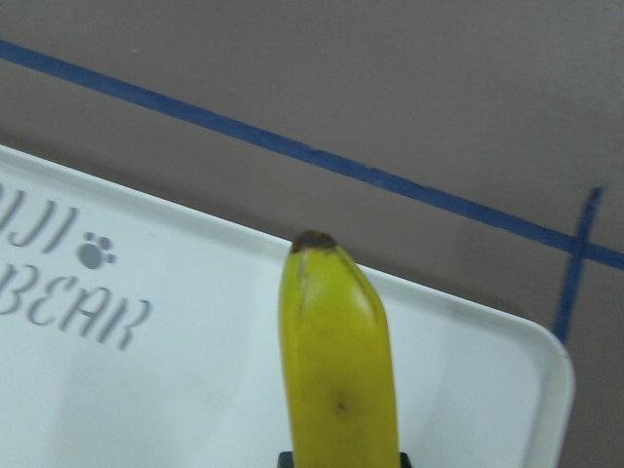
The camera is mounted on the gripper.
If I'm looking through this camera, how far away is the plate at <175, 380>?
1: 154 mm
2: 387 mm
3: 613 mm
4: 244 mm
4

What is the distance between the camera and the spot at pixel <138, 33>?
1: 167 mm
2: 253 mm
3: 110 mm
2

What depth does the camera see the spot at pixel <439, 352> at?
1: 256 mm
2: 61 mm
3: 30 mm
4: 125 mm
1

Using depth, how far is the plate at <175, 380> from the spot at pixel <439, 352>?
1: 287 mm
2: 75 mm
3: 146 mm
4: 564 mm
3

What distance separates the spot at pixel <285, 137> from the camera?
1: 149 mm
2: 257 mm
2

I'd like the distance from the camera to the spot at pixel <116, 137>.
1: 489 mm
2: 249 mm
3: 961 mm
2

